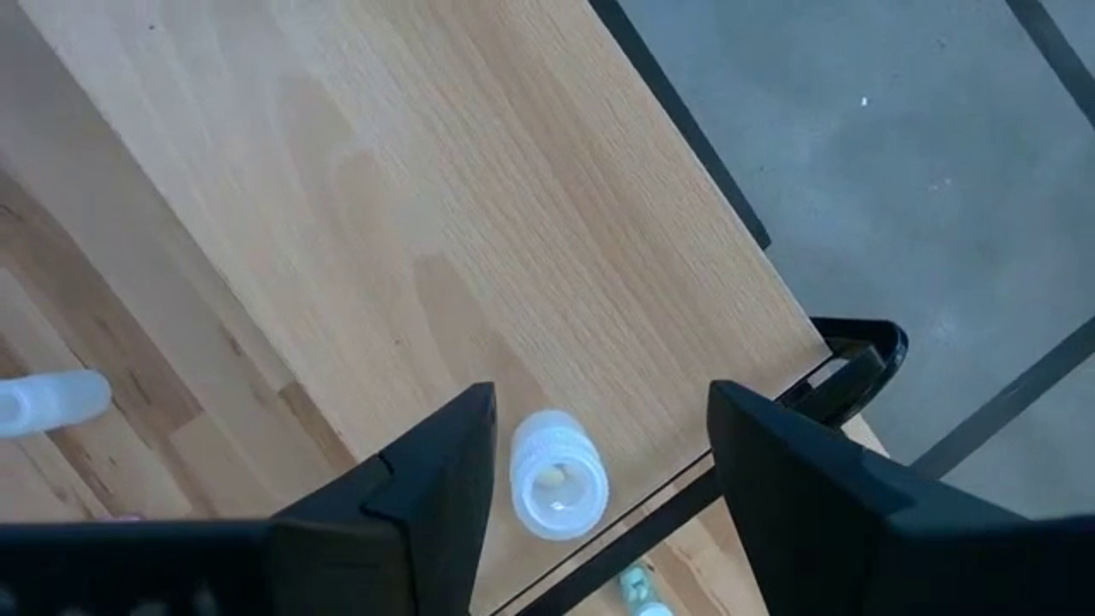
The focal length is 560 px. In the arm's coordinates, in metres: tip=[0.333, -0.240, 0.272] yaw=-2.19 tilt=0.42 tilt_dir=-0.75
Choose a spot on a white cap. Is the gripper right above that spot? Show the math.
White cap: pixel (568, 512)
Where the gripper would land: (566, 369)
Offset right in the picture: about -0.003 m
Offset up in the picture: about -0.044 m
Picture right, in the arm's axes = (cos(yaw), sin(yaw)) = (cos(-2.19), sin(-2.19)) = (-0.580, -0.814)
Picture up, in the arm's axes = (-sin(yaw), cos(yaw)) = (0.814, -0.580)
Move = offset right * picture right + offset up * picture up = -0.003 * (-0.580, -0.814) + (-0.044) * (0.814, -0.580) = (-0.034, 0.028) m
New position = tip + move = (0.333, -0.240) + (-0.034, 0.028) = (0.299, -0.212) m
Length of the move = sqrt((-0.034)^2 + 0.028^2) = 0.044 m
Lined up (within 0.02 m)? 0.044 >= 0.02, so no
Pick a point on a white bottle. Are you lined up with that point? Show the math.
White bottle: pixel (52, 401)
Where the gripper would land: (566, 369)
Offset right in the picture: about -0.290 m
Offset up in the picture: about -0.022 m
Picture right, in the arm's axes = (cos(yaw), sin(yaw)) = (cos(-2.19), sin(-2.19)) = (-0.580, -0.814)
Picture up, in the arm's axes = (-sin(yaw), cos(yaw)) = (0.814, -0.580)
Move = offset right * picture right + offset up * picture up = -0.290 * (-0.580, -0.814) + (-0.022) * (0.814, -0.580) = (0.150, 0.249) m
New position = tip + move = (0.333, -0.240) + (0.150, 0.249) = (0.483, 0.009) m
Length of the move = sqrt(0.150^2 + 0.249^2) = 0.291 m
Lined up (within 0.02 m)? 0.291 >= 0.02, so no
